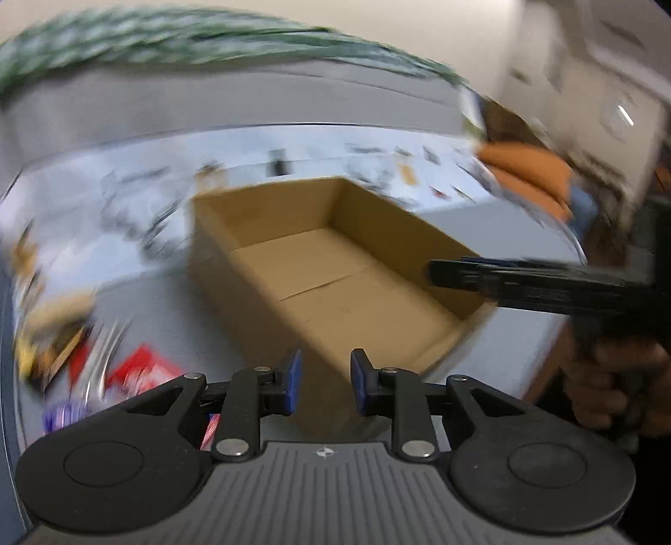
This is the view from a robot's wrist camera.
- pixel (173,209) to pixel (304,285) depth separation (meters): 0.11
- Euclidean distance the snacks near (80,357) to pixel (457,163) (meters): 1.24
- the snacks near (80,357) depth value (meters): 0.26
